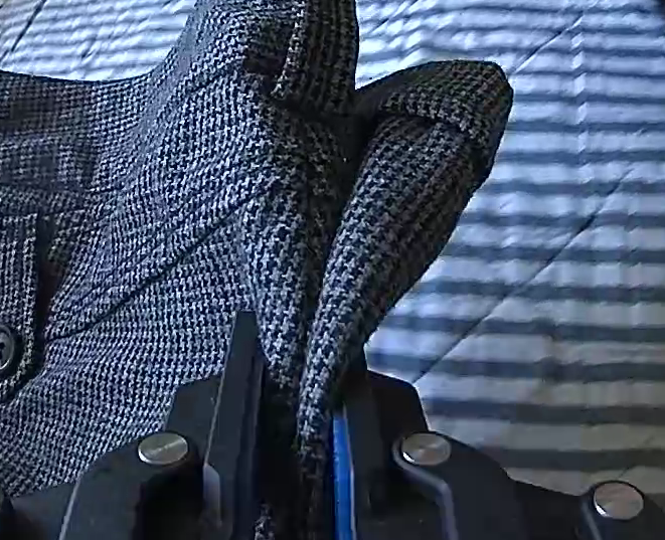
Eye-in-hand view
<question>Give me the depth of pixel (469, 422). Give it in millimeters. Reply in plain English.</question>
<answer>The distance from the camera to pixel (469, 422) is 285 mm.</answer>
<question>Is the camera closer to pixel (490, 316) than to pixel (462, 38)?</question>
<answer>yes</answer>
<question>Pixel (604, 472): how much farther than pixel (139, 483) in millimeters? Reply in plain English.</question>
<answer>Along the optical axis, pixel (604, 472) is offset behind pixel (139, 483) by 183 mm.</answer>
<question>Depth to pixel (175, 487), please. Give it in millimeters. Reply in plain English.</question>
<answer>The distance between the lens and pixel (175, 487) is 76 mm.</answer>
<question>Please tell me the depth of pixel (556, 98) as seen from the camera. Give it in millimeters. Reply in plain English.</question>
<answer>The range from the camera to pixel (556, 98) is 359 mm.</answer>
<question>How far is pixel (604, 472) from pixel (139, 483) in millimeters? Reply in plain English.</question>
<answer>Pixel (604, 472) and pixel (139, 483) sit about 244 mm from each other.</answer>
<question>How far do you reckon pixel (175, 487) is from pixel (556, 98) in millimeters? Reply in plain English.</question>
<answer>Measured point to point, pixel (175, 487) and pixel (556, 98) are 352 mm apart.</answer>
